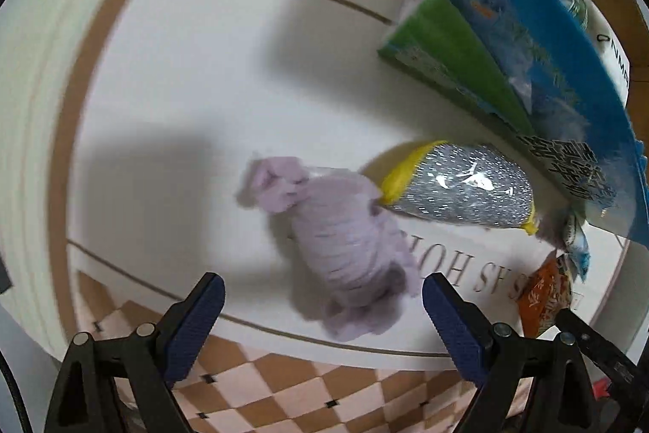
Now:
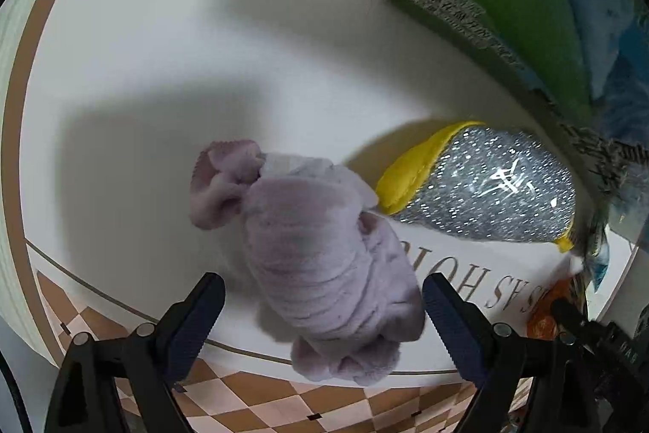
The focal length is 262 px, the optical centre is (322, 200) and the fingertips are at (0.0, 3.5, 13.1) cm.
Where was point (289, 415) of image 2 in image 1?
[309, 403]
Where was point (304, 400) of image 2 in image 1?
[324, 383]
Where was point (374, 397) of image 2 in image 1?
[385, 380]
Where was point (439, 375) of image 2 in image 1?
[442, 358]
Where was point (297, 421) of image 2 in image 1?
[316, 410]
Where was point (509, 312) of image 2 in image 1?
[499, 298]
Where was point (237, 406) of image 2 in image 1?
[262, 394]
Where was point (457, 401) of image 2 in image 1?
[462, 392]
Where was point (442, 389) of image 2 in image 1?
[446, 375]
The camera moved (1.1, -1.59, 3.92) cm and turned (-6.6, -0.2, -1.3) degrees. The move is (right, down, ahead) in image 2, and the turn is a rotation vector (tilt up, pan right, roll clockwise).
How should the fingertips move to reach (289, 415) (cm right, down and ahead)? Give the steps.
In image 1: (309, 403)
Lens distortion: too large to triangulate
Depth ≈ 14.5 cm
Right of the camera ≈ -2.4 cm
Down from the camera ≈ 16.0 cm
From the fingertips = (right, down, depth) - fingertips = (-2.4, 16.0, 14.5) - (0.0, 3.5, 13.1) = (-2.4, 12.5, 1.4) cm
Would closing now pinch that exact spot? no
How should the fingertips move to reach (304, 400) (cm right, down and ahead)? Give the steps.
In image 1: (324, 383)
Lens distortion: too large to triangulate
Depth ≈ 13.9 cm
Right of the camera ≈ -1.2 cm
Down from the camera ≈ 13.5 cm
From the fingertips = (right, down, depth) - fingertips = (-1.2, 13.5, 13.9) - (0.0, 3.5, 13.1) = (-1.2, 10.0, 0.8) cm
Would closing now pinch that exact spot? no
